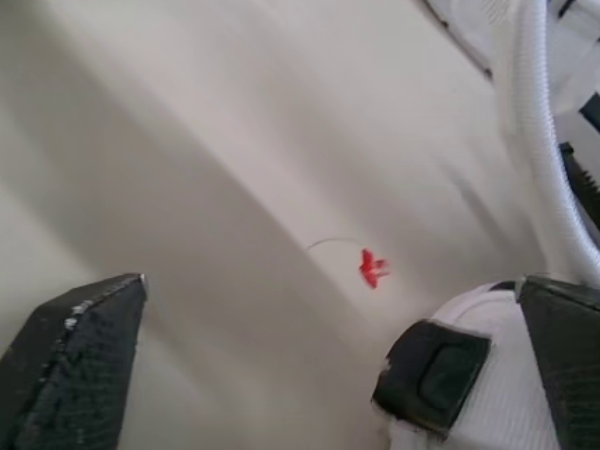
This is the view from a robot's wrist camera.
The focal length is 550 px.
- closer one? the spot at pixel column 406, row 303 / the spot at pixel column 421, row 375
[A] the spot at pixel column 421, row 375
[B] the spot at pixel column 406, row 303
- A
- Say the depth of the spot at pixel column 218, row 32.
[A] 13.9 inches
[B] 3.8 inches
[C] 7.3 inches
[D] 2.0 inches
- C
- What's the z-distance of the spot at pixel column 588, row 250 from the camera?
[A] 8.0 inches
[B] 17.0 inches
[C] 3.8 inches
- C
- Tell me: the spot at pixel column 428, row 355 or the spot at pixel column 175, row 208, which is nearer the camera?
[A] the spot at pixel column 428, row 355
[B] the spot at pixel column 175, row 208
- A
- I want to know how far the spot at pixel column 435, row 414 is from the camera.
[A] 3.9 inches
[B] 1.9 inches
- A
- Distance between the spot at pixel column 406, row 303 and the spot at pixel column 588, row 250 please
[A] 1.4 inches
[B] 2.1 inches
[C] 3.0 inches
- C
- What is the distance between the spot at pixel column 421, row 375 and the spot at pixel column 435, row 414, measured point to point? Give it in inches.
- 0.4 inches.
